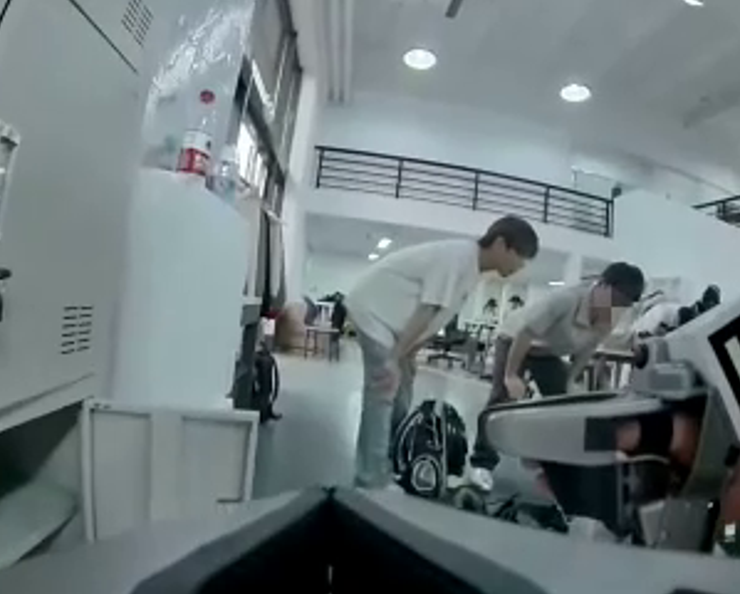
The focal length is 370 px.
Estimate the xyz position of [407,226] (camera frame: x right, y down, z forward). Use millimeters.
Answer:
(609, -1142, 6042)

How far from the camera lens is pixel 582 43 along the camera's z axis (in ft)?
14.85

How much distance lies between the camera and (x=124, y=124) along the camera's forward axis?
17.21 inches

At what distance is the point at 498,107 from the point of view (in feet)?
19.89

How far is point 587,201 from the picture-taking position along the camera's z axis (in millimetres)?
6130

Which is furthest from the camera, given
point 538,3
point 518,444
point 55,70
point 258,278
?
point 538,3

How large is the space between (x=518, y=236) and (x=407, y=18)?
15.709 ft

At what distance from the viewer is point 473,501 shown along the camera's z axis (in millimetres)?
1348

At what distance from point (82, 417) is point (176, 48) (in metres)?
0.70

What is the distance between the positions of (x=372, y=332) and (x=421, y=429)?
0.47 meters

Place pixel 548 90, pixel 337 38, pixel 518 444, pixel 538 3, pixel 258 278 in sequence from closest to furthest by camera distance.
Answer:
pixel 518 444 < pixel 258 278 < pixel 538 3 < pixel 337 38 < pixel 548 90

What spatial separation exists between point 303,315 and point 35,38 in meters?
4.19

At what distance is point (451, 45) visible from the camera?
16.617 feet

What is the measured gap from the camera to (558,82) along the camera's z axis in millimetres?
5456

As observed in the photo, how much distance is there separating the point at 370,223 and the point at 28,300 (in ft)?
19.27

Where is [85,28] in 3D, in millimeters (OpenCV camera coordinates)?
(-319, -319, 305)

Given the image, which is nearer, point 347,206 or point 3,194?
point 3,194

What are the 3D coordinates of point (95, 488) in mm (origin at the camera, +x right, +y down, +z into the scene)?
(-410, 296, 439)

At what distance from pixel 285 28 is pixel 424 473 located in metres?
5.21

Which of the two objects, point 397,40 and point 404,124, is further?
point 404,124

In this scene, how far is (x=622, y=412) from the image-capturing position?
18.5cm

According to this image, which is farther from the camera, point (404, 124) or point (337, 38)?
point (404, 124)

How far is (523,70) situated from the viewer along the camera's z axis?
5358 mm
